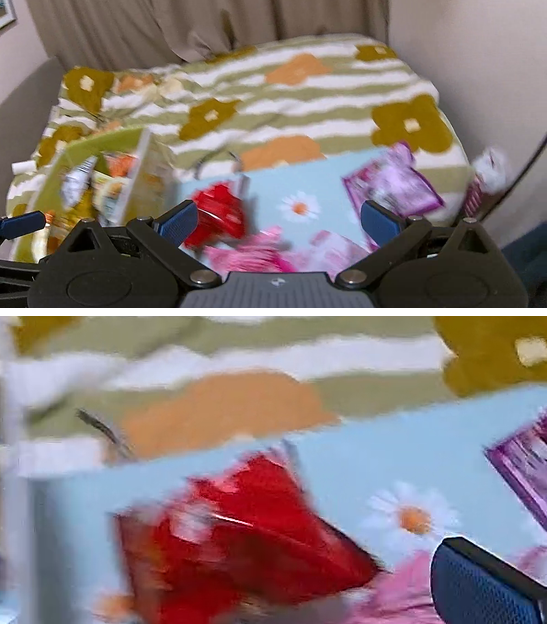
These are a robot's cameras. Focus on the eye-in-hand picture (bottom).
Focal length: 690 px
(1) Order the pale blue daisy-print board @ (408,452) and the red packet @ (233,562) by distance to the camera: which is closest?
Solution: red packet
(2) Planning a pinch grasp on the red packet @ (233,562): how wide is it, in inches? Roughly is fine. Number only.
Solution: 4
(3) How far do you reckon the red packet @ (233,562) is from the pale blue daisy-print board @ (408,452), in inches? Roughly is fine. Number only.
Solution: 8
